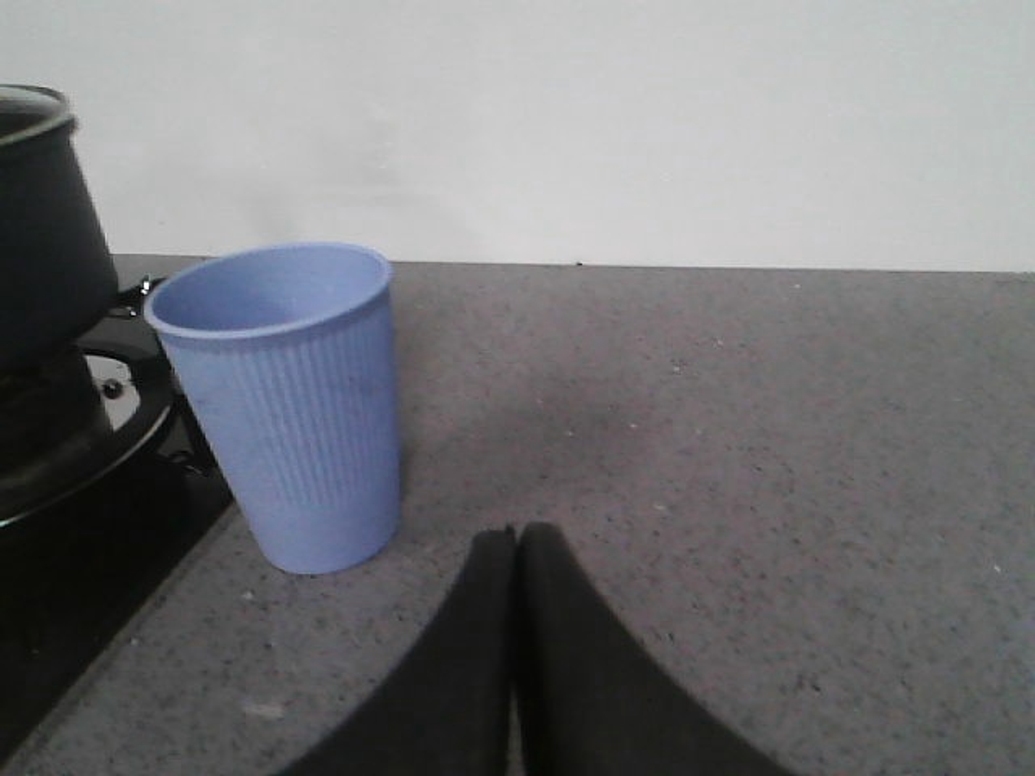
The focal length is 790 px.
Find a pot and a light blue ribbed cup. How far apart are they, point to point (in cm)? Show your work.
Pot: pixel (59, 283), depth ≈ 33.8 cm
Light blue ribbed cup: pixel (275, 335), depth ≈ 23.9 cm
Offset in the image plane ≈ 12.5 cm
Depth offset = 33.8 - 23.9 = 9.9 cm
Distance = √(offset in the image plane² + depth offset²) = √(12.5² + 9.9²) = 15.9 cm
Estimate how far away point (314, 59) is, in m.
0.545
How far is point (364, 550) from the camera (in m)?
0.301
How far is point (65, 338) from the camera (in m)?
0.344
